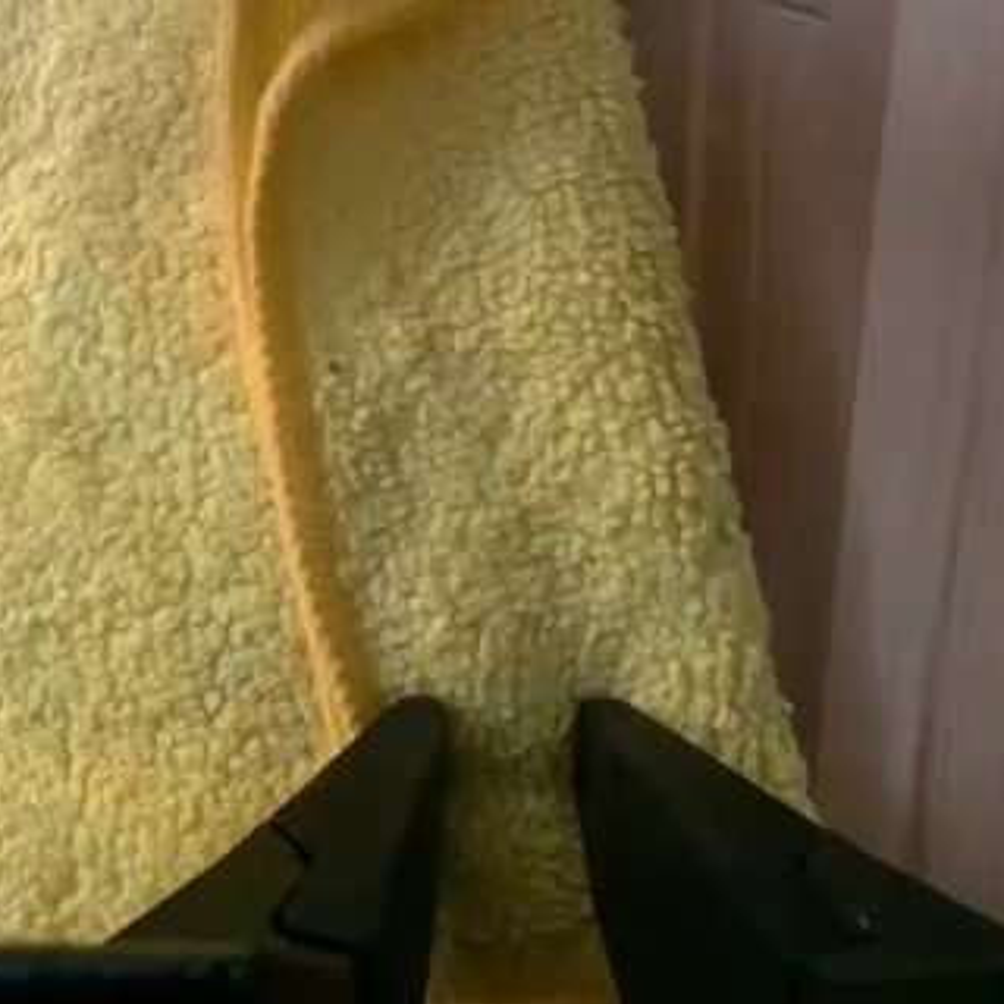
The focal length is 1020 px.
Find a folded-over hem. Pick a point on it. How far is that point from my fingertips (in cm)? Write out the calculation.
Where the fingertips would meet: at (532, 750), depth ≈ 11.0 cm
Folded-over hem: at (509, 672), depth ≈ 10.0 cm
Forward = object depth - fingertip depth = 10.0 - 11.0 = -1.0 cm
Right of the fingertips ≈ -0.3 cm
Down from the fingertips ≈ -0.9 cm
Total distance = √(forward² + right² + down²) = √((-1.0)² + (-0.3)² + (-0.9)²) = 1.4 cm
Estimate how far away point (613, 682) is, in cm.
9.9
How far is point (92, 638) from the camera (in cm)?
11.5
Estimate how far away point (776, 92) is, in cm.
10.5
